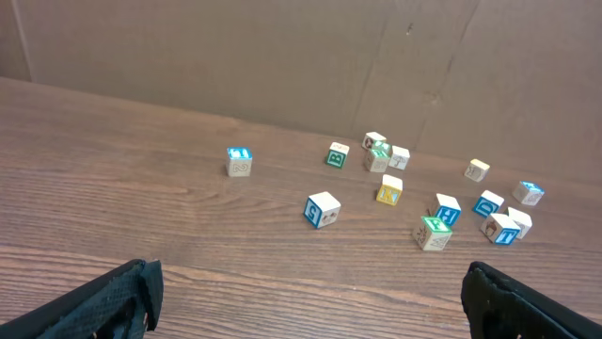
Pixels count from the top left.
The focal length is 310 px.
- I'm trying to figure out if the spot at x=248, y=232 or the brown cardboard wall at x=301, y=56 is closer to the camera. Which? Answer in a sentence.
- Of the two, the spot at x=248, y=232 and the brown cardboard wall at x=301, y=56, the one nearest the camera is the spot at x=248, y=232.
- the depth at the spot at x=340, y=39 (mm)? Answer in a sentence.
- Along the camera's viewing axis, the spot at x=340, y=39 is 549 millimetres out.
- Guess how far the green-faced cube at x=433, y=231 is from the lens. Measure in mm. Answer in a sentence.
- In camera coordinates, the green-faced cube at x=433, y=231 has a depth of 371 millimetres.
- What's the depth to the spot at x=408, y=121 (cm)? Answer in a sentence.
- The distance from the camera to the spot at x=408, y=121 is 63.1 centimetres.
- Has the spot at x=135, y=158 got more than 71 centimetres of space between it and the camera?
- No
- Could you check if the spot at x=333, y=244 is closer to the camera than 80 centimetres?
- Yes
